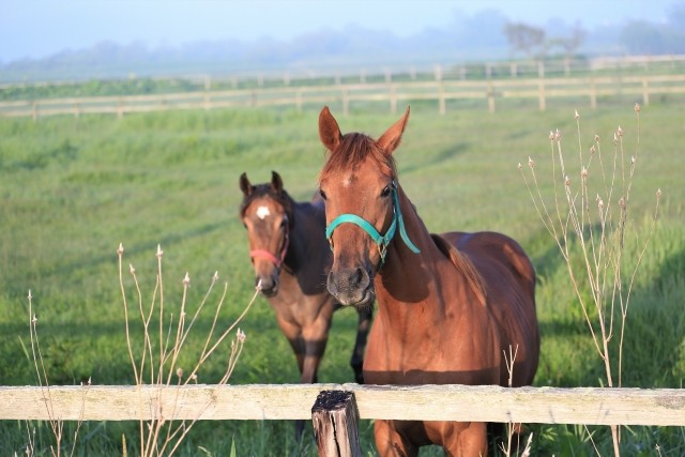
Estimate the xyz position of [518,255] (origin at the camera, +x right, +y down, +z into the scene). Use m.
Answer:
(1.19, 0.18, 12.17)

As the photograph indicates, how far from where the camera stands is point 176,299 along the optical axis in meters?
21.2

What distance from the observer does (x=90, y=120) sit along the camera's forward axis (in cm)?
6383

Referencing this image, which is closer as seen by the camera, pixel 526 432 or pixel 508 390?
pixel 508 390

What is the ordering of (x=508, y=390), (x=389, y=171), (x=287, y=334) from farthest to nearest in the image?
(x=287, y=334)
(x=389, y=171)
(x=508, y=390)

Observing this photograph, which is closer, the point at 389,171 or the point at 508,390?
the point at 508,390

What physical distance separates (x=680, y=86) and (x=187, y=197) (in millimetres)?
42761

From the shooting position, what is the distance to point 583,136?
47.8 meters

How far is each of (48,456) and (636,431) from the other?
385 centimetres

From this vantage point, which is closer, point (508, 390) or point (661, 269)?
point (508, 390)

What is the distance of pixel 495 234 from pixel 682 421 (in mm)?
6142

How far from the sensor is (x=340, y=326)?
19.6 meters

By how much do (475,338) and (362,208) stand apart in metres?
1.25

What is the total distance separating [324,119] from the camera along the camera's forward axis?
8.30m

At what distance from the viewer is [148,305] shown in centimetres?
2066

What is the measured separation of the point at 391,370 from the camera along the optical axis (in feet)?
28.2

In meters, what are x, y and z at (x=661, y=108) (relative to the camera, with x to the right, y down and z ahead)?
(11.19, -4.20, 62.96)

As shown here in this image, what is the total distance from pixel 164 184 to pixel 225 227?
10.9 metres

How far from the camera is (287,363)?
1736 centimetres

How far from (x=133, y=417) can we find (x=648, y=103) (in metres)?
63.5

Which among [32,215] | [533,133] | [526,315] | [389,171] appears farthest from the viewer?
[533,133]

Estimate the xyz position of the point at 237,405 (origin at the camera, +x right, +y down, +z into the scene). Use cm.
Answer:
(-41, 69, 707)

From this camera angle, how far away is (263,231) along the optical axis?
14.6 meters
